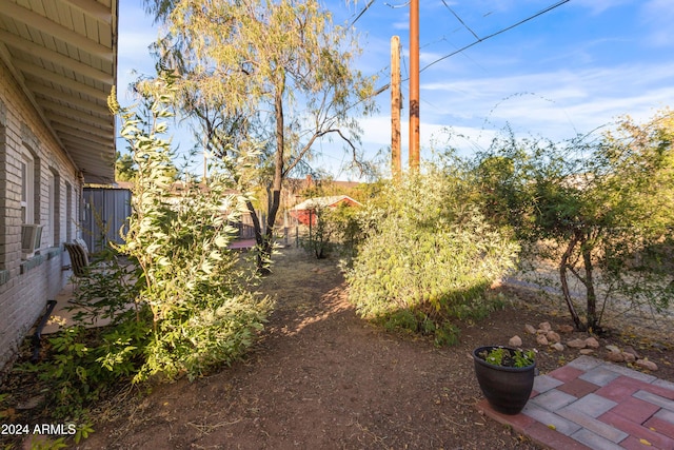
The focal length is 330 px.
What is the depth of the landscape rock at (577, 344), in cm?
381.6
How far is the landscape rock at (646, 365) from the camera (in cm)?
328.1
